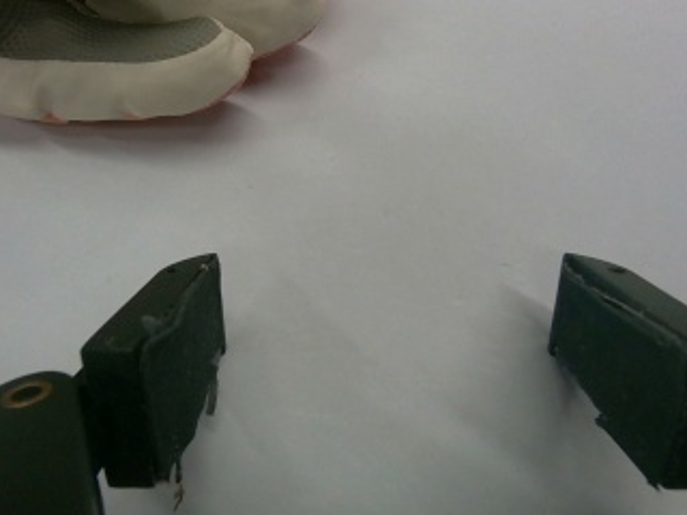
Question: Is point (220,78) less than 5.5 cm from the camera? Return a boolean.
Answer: false

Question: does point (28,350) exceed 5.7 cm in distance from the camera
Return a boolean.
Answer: true

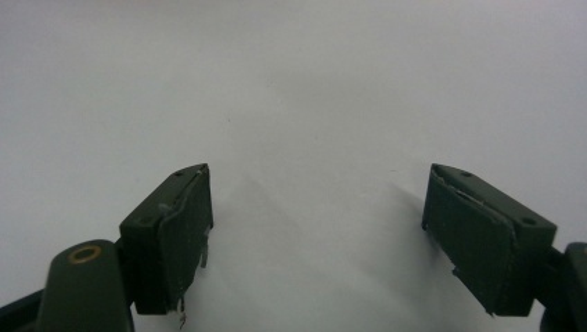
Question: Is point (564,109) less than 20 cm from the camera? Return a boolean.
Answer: true

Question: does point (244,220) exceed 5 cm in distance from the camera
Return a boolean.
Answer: true

